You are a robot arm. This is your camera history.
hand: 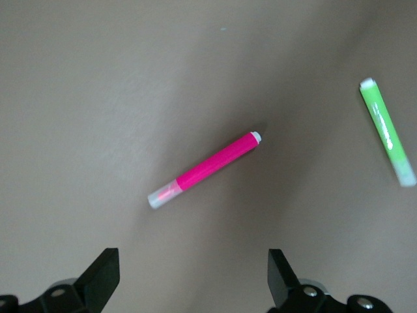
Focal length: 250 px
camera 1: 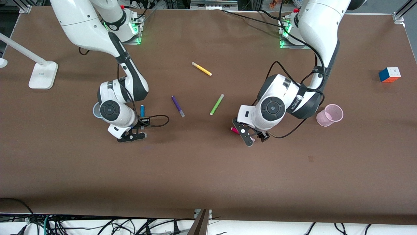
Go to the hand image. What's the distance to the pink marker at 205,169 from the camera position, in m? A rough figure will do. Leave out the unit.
0.25
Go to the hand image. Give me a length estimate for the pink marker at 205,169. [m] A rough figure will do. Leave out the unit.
0.13
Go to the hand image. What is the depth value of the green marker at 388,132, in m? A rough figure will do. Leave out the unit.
0.26
